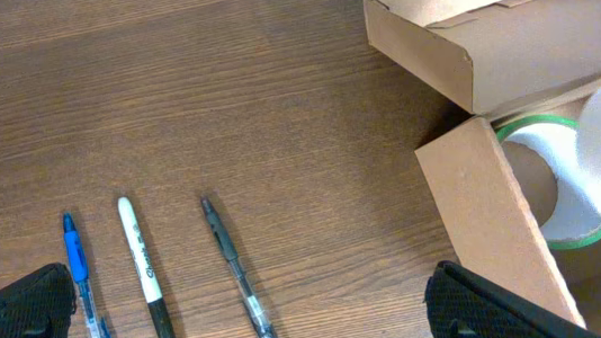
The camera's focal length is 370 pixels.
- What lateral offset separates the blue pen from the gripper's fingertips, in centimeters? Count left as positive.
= 12.5
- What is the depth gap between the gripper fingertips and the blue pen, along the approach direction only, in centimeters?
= 12.0
